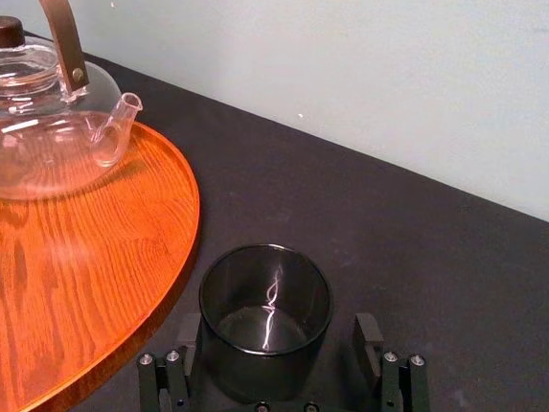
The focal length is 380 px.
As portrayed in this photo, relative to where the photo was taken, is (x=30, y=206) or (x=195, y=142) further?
(x=195, y=142)

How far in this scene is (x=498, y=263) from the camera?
0.293 metres

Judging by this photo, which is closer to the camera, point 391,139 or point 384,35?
point 384,35

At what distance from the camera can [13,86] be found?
26.2 cm

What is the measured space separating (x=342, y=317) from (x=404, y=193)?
0.512ft

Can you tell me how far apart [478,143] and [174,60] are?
1.204 ft

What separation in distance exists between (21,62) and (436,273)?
0.345 meters

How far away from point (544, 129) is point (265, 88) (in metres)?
0.270

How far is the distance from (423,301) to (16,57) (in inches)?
13.51

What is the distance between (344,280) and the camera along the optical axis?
27.0 cm

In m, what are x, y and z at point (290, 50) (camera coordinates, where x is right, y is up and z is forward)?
(0.017, 0.161, 0.391)

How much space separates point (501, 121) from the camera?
324 millimetres

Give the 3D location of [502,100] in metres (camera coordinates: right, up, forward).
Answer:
(0.188, 0.088, 0.315)

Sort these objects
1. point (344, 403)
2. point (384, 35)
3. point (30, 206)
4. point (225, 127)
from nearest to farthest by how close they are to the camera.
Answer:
point (344, 403)
point (30, 206)
point (384, 35)
point (225, 127)

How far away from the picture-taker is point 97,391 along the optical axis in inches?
7.78

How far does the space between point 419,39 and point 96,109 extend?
27.2cm

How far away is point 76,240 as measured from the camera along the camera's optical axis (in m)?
0.277

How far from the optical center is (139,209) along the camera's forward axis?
0.307 m

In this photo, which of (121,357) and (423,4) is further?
(423,4)

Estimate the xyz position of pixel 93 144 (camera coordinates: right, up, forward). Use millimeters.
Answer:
(-141, 48, 290)

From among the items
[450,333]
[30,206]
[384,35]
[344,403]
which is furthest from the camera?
[384,35]

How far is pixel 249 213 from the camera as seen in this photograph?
0.317m

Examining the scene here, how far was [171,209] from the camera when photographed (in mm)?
309
